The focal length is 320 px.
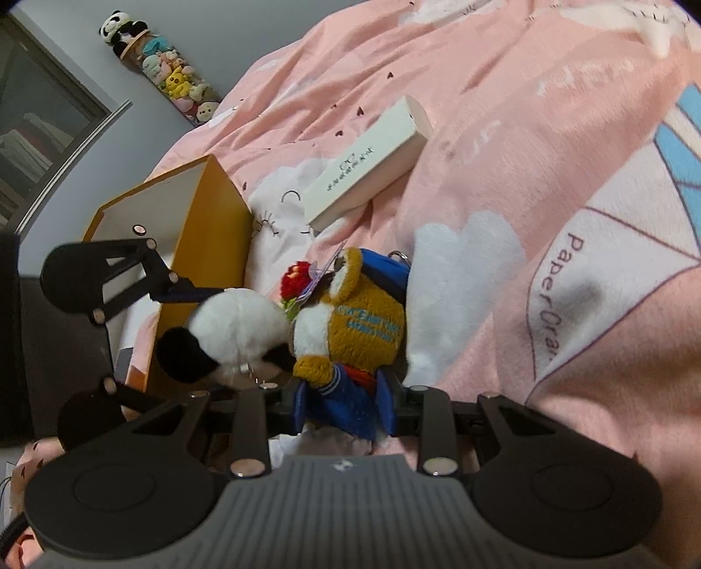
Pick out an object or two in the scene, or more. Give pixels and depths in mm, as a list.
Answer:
- orange box [210, 228]: 313 mm
- brown plush toy [355, 332]: 141 mm
- pink blanket [503, 109]: 137 mm
- white carton [366, 164]: 266 mm

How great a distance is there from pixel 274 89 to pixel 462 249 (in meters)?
0.616

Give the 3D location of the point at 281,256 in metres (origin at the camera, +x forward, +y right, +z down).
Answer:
(0.351, -0.069, -0.042)

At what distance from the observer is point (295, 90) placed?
531mm

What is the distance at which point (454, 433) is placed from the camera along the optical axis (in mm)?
70

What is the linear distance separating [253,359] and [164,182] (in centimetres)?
30.0

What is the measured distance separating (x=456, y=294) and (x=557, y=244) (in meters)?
0.054

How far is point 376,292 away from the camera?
0.152m

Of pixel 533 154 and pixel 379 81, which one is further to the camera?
pixel 379 81

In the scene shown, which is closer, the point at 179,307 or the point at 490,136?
the point at 490,136

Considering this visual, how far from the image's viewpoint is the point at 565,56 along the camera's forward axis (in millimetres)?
122

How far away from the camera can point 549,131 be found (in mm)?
104

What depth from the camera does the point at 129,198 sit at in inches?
14.47

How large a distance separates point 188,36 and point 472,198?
231.4cm

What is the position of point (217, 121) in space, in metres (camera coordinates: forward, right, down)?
(0.677, -0.308, -0.423)

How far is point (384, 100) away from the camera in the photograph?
0.376m

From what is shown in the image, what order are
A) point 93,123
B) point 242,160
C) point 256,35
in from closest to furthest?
point 242,160
point 93,123
point 256,35

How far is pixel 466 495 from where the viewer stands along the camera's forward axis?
45 mm
